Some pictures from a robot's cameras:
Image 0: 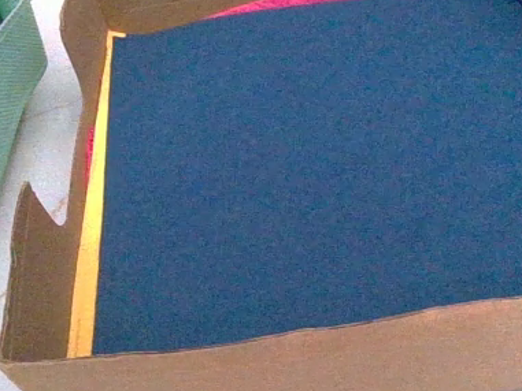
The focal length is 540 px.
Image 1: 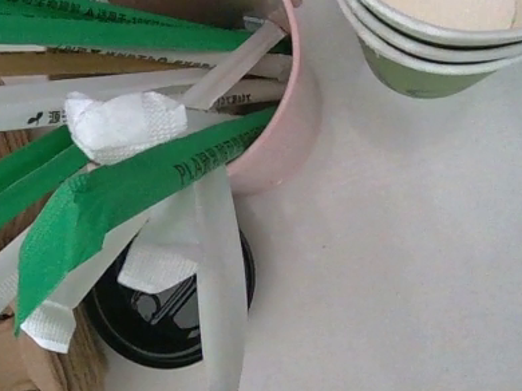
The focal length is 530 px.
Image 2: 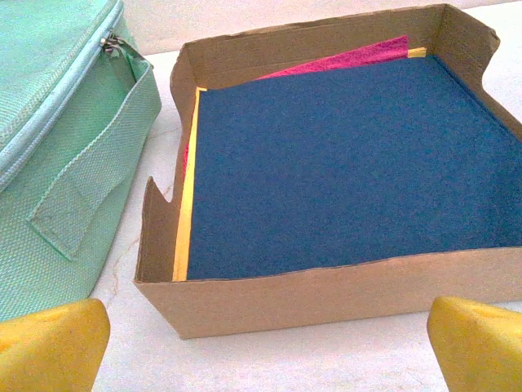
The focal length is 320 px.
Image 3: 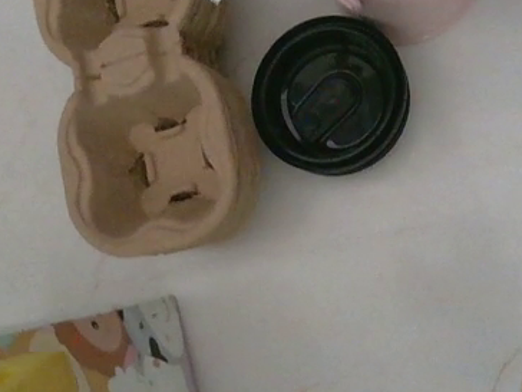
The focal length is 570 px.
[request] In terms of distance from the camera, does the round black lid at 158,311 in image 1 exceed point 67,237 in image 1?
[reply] yes
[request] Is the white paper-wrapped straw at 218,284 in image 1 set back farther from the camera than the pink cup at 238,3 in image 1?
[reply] no
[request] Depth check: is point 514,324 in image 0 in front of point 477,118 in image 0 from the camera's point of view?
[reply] yes
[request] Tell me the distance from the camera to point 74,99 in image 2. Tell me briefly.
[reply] It's about 167 mm away.
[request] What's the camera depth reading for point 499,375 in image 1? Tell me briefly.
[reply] Maybe 269 mm.
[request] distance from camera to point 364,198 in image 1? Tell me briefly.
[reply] 283 mm.
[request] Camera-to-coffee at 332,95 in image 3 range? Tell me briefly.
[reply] Close to 330 mm.
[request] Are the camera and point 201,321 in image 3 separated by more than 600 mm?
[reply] no
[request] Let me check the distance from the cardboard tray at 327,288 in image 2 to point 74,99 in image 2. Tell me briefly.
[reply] Just about 157 mm.
